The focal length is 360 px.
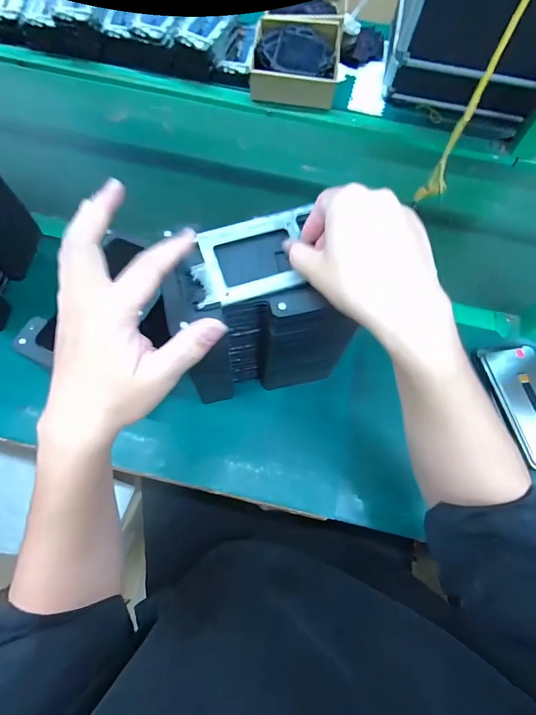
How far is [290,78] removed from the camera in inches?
26.61

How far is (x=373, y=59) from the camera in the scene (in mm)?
758

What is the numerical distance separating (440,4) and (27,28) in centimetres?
78.6

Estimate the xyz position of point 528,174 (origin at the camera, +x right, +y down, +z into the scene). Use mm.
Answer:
(490, -345, 669)

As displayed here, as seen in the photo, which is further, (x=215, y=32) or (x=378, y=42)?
(x=378, y=42)

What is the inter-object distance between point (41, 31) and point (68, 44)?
0.206 ft

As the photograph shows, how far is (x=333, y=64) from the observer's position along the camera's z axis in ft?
2.31

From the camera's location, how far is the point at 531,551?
0.847 ft

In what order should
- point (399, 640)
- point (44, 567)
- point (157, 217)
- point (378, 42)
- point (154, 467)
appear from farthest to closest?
point (378, 42) > point (157, 217) > point (154, 467) > point (44, 567) > point (399, 640)

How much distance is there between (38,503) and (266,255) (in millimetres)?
274

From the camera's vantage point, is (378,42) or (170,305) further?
(378,42)

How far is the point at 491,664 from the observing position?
0.22m

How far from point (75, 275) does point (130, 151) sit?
57.6cm

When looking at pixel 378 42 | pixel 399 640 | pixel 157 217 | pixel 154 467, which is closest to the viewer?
pixel 399 640

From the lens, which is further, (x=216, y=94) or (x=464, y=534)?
(x=216, y=94)

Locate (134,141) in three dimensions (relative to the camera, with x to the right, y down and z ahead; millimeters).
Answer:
(-259, -419, 690)

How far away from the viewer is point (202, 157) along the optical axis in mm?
690

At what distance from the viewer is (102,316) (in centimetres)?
24.2

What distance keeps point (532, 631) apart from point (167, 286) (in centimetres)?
34.9

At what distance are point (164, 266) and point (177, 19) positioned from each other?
751mm

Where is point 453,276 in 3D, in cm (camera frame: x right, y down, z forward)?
(35.0, -15.3, 67.2)

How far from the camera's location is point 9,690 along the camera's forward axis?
0.24 metres

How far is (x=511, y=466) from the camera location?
0.952ft
